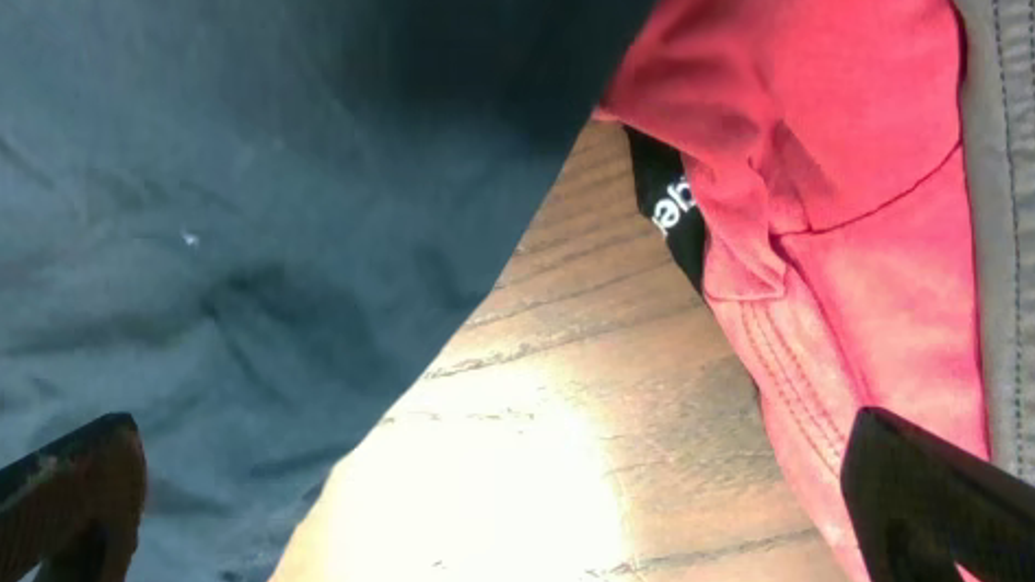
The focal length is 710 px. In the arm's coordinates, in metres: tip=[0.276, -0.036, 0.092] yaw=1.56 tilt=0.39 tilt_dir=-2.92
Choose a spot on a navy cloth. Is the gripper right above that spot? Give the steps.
Navy cloth: pixel (200, 84)
Spot straight below the gripper: (523, 315)
Offset right in the picture ≈ -0.093 m
Offset up in the picture ≈ 0.064 m
Picture right, in the arm's axes = (cos(yaw), sin(yaw)) = (cos(1.56), sin(1.56)) = (0.011, 1.000)
Picture up, in the arm's axes = (-sin(yaw), cos(yaw)) = (-1.000, 0.011)
Move = offset right × picture right + offset up × picture up = -0.093 × (0.011, 1.000) + 0.064 × (-1.000, 0.011) = (-0.065, -0.092) m
Goal = tip + move = (0.276, -0.036) + (-0.065, -0.092) = (0.211, -0.128) m
Distance to move = √((-0.065)² + (-0.092)²) = 0.113 m
Lined up (within 0.02 m)? 0.113 ≥ 0.02, so no
